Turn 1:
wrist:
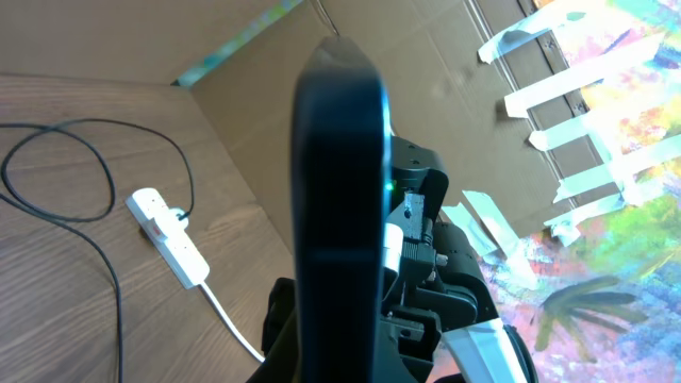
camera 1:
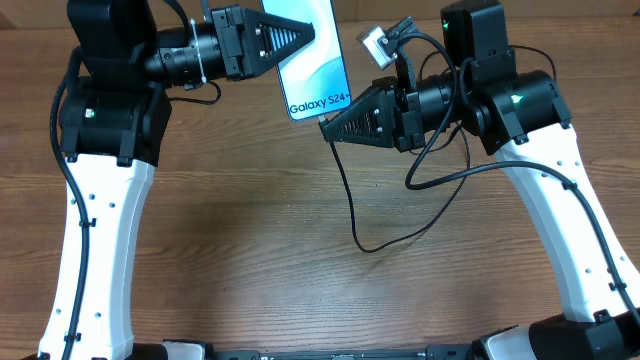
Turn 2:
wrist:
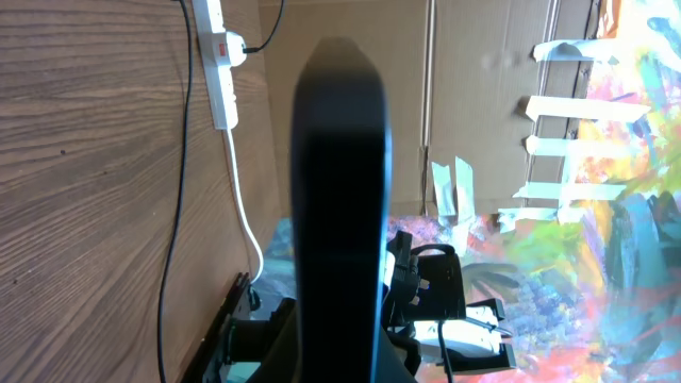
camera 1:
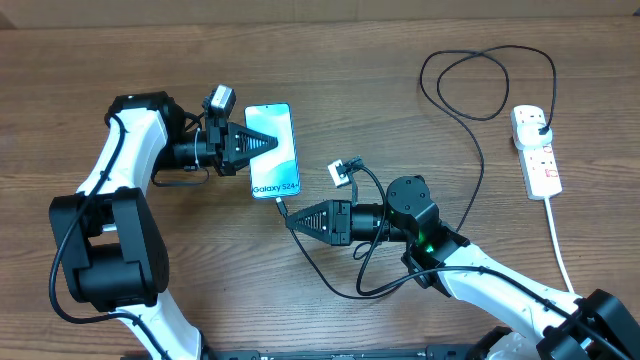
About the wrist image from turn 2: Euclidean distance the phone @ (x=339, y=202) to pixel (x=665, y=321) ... 168.7 centimetres
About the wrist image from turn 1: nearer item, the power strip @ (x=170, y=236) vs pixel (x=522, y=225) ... the power strip @ (x=170, y=236)
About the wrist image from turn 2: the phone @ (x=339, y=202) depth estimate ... 5.0 centimetres
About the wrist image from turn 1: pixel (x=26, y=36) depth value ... 51.9 centimetres
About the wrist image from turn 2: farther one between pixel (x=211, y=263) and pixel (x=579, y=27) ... pixel (x=579, y=27)
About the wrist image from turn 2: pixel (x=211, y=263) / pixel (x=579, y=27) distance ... 102.5 centimetres
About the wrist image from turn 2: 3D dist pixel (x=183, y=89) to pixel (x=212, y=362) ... 38.6 centimetres
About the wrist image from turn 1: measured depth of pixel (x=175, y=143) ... 83.5 centimetres
